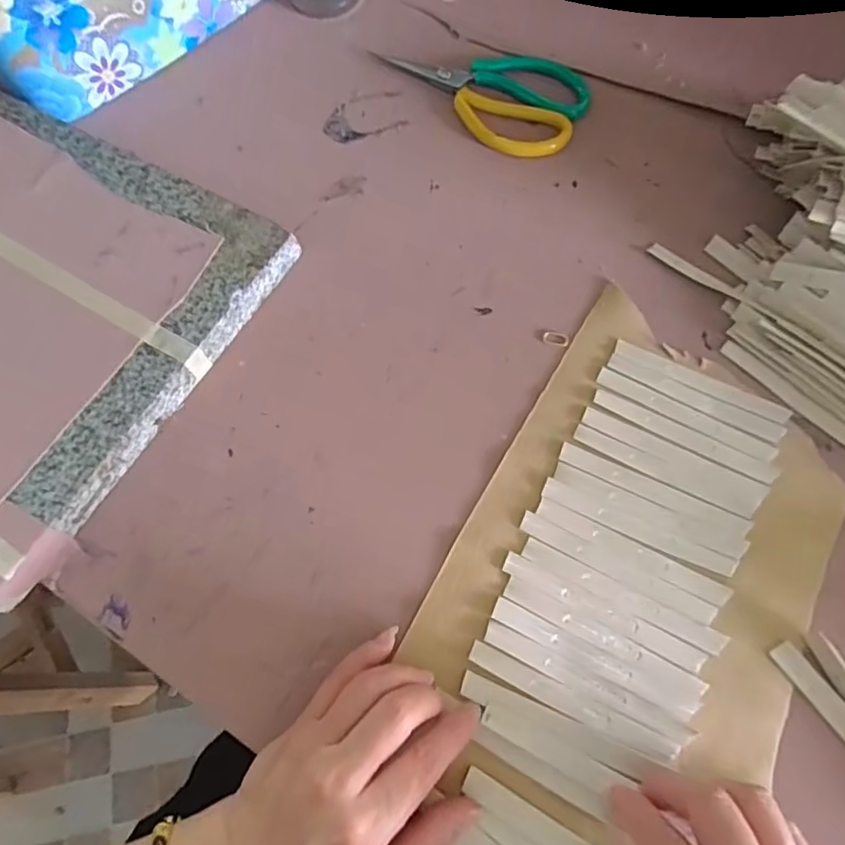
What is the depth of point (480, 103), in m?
0.471
